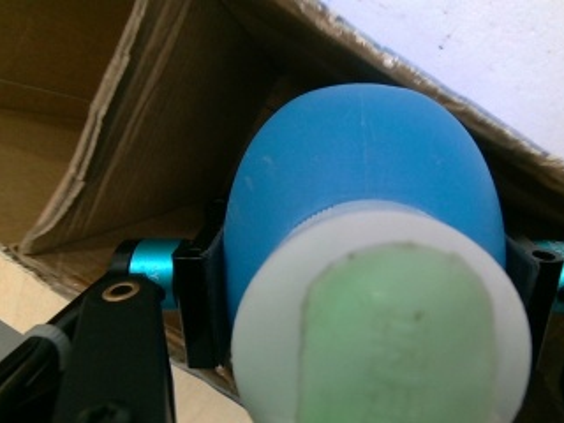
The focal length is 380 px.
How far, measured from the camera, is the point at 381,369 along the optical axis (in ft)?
0.180

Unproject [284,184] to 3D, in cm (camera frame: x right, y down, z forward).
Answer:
(0.1, -0.6, 8.0)

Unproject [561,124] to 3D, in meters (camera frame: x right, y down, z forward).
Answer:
(0.174, -0.054, 0.222)

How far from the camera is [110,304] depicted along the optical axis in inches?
2.82

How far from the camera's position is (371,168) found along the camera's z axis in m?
0.075

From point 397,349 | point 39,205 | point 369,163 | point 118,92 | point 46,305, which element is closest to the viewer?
point 397,349

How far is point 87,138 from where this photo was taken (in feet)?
0.352

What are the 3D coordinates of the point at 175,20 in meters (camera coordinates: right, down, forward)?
(-0.031, -0.056, 0.115)

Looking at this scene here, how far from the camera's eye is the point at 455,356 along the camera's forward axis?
0.181 ft

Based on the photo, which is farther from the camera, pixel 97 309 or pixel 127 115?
pixel 127 115

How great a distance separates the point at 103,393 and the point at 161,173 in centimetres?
12.0

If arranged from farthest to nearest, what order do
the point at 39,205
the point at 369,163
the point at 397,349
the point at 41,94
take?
1. the point at 41,94
2. the point at 39,205
3. the point at 369,163
4. the point at 397,349

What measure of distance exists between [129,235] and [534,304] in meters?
0.139

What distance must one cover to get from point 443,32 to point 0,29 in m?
0.232

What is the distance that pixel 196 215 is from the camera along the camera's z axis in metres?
0.218

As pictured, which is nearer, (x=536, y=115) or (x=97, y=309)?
(x=97, y=309)

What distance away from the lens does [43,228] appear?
11.3cm

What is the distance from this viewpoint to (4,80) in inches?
7.71

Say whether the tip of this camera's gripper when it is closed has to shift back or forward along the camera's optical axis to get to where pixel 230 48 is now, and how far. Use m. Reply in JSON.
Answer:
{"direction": "forward", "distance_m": 0.048}

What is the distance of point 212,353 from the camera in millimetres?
88

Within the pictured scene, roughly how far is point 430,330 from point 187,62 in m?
0.120

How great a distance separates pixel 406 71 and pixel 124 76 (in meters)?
0.074

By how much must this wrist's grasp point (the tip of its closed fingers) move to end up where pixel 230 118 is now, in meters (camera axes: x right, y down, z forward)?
(-0.047, -0.057, 0.095)

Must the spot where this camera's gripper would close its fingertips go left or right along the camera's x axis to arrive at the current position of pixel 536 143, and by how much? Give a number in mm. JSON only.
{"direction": "right", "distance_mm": 141}

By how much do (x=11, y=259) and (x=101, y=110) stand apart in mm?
51

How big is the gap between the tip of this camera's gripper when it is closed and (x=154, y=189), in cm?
9.3

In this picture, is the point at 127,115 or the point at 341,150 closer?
the point at 341,150
